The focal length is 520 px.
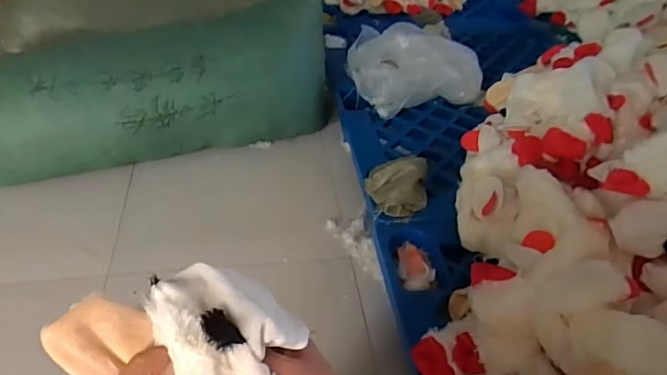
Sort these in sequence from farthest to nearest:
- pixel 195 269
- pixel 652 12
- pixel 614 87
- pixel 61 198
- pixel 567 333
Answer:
1. pixel 652 12
2. pixel 61 198
3. pixel 614 87
4. pixel 567 333
5. pixel 195 269

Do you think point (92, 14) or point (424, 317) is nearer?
point (424, 317)

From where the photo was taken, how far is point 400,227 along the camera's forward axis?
4.166ft

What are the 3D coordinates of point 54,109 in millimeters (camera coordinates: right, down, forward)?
(-729, -203, 1351)

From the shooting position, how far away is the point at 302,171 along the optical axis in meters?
1.612

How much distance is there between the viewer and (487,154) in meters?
1.297

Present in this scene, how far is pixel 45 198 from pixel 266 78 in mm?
694

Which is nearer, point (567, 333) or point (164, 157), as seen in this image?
point (567, 333)

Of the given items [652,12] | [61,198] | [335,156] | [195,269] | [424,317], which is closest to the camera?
[195,269]

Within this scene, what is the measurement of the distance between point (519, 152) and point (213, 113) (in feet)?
2.765

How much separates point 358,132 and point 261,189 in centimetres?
35.5

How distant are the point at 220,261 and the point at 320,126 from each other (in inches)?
25.24

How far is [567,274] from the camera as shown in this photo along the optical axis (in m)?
0.882

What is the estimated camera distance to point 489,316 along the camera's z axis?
892 millimetres

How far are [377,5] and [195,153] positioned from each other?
116.4cm

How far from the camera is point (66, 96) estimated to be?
136.0 cm

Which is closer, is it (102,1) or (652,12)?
(102,1)

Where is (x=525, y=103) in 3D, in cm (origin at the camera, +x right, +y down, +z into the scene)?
(49.0, -21.5, 132.5)

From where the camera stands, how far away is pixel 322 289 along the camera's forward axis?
1.262m

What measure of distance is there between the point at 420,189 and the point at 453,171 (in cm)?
18.5

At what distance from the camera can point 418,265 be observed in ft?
3.925

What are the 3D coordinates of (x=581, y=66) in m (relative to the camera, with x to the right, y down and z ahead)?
(0.597, -0.292, 1.247)

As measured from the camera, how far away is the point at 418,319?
3.396 feet
